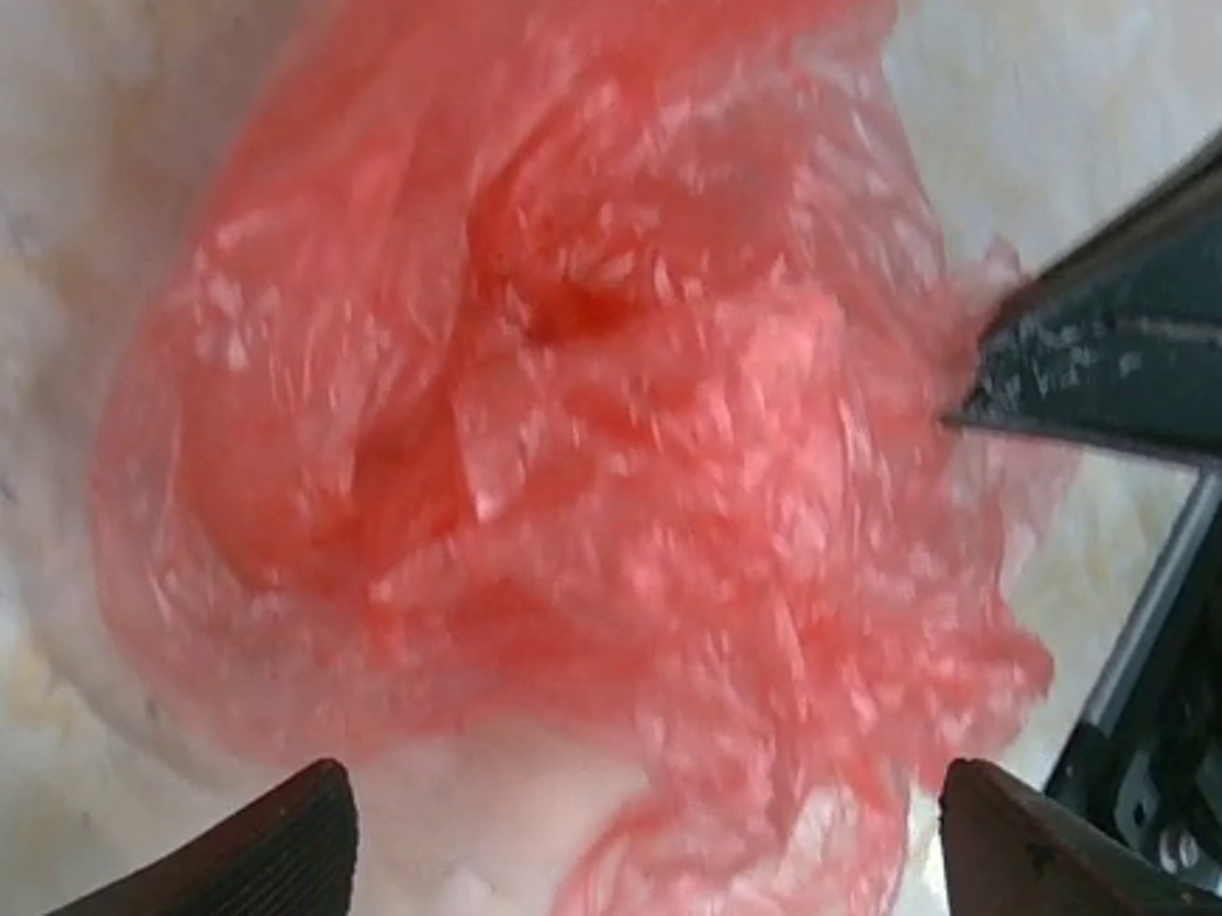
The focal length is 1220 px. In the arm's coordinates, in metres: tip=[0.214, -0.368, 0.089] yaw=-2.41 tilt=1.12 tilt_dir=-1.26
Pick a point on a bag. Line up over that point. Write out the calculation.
Bag: at (535, 473)
Going straight down, the gripper lands at: (362, 781)
Error right in the picture: about 0.001 m
Error up in the picture: about 0.045 m
Picture right, in the arm's axes = (cos(yaw), sin(yaw)) = (cos(-2.41), sin(-2.41)) = (-0.744, -0.668)
Picture up, in the arm's axes = (-sin(yaw), cos(yaw)) = (0.668, -0.744)
Move = error right * picture right + error up * picture up = 0.001 * (-0.744, -0.668) + 0.045 * (0.668, -0.744) = (0.029, -0.034) m
New position = tip + move = (0.214, -0.368) + (0.029, -0.034) = (0.243, -0.402) m
Length of the move = sqrt(0.029^2 + (-0.034)^2) = 0.045 m
Lined up already (within 0.02 m)? 0.045 >= 0.02, so no
